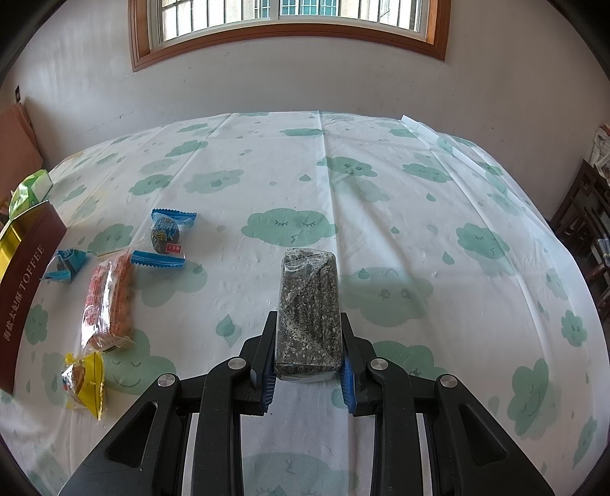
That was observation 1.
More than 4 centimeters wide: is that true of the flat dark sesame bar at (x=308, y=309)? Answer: No
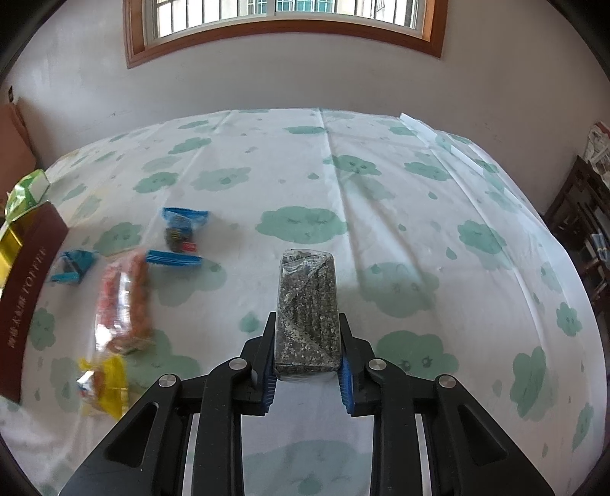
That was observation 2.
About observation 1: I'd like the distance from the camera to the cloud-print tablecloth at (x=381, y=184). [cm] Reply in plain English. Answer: Around 22.9 centimeters.
